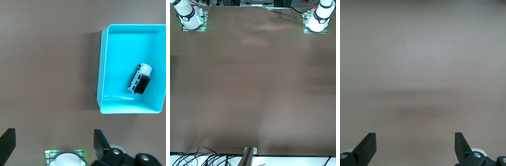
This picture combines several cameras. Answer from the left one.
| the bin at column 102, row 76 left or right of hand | right |
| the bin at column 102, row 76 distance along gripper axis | 32.3 centimeters |
